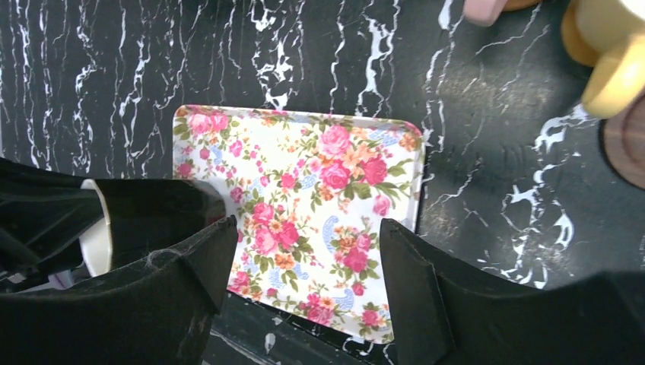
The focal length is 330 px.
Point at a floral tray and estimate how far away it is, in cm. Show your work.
Location: (312, 174)
Opposite edges: (283, 309), (301, 112)
Size in the image = sqrt((301 - 283)**2 + (309 - 112)**2) = 198 px
Actual size ~ 21.3 cm
Distance from the camera = focal length * actual size / size in the image = 330 * 21.3 / 198 = 35.5 cm
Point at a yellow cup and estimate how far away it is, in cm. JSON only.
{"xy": [603, 23], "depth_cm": 16.7}
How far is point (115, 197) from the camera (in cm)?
25.9
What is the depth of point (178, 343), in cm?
8.8
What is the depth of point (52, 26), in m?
0.502
